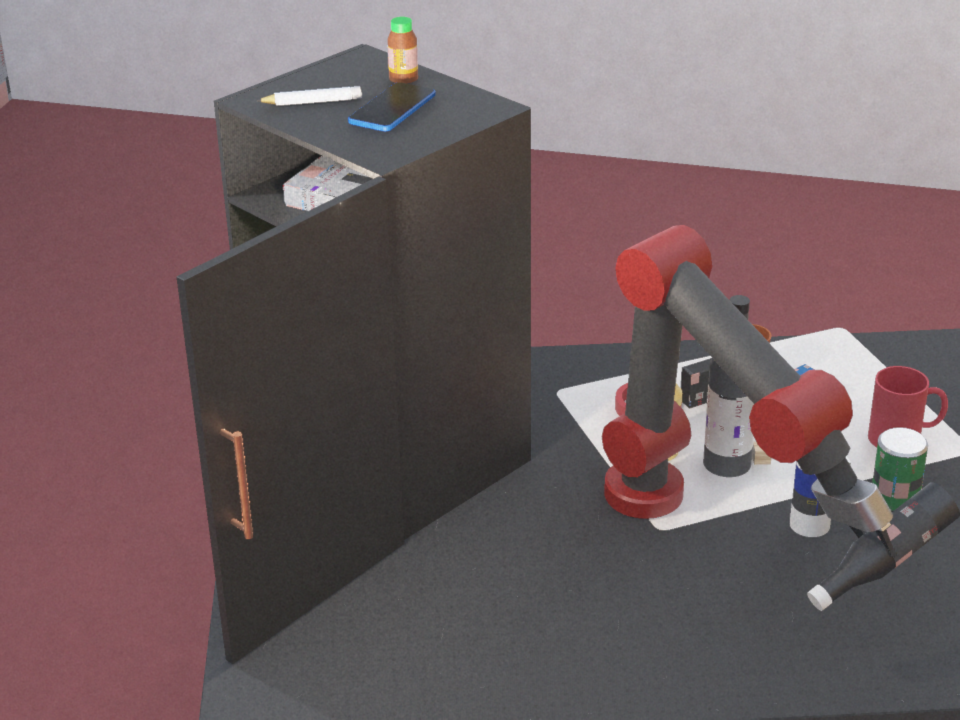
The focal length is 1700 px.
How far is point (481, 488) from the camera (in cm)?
265.0
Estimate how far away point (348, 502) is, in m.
2.400
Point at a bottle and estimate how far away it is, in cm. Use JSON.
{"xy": [902, 536], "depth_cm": 227.0}
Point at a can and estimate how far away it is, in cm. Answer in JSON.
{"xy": [899, 465], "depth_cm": 254.2}
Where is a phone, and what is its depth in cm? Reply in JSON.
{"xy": [391, 106], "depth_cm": 238.5}
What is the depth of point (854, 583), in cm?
227.0
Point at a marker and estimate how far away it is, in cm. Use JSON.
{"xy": [313, 96], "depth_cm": 241.0}
